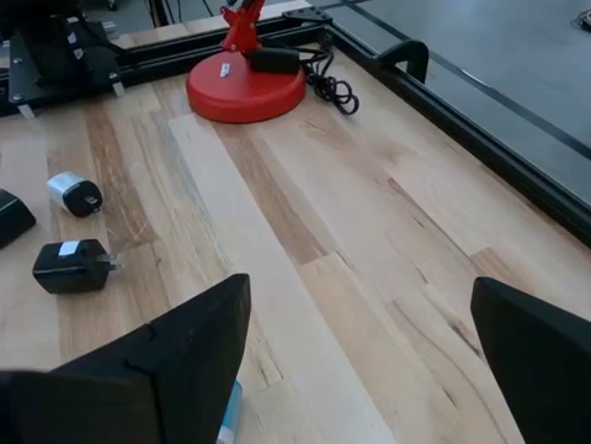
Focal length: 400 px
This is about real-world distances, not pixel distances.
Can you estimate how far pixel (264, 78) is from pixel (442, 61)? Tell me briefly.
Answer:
Going straight from pixel (442, 61) to pixel (264, 78) covers 238 cm.
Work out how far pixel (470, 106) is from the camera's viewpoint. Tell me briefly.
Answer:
Measured from the camera, pixel (470, 106) is 222 cm away.
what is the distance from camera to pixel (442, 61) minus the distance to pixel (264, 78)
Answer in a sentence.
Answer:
Behind pixel (264, 78), at a greater camera distance, sits pixel (442, 61), by 200 cm.
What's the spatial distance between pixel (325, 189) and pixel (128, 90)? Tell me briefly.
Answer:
The Euclidean distance from pixel (325, 189) to pixel (128, 90) measures 33 cm.
